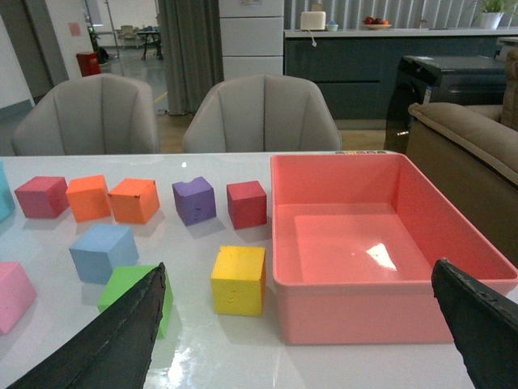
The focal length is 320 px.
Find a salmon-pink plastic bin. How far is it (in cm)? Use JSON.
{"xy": [364, 227], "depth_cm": 56.5}
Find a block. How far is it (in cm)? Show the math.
Pixel: (238, 279)
Endpoints: (238, 246), (238, 314)
Apparent size = 314 − 246 = 68 px
Physical size ≈ 8.4 cm
Depth = focal length × physical size / apparent size = 320 × 8.4 / 68 = 39.5 cm
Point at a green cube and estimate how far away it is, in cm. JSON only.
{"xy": [125, 277], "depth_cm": 37.7}
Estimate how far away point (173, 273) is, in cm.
48.0
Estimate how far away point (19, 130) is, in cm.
100.6
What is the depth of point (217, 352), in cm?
36.7
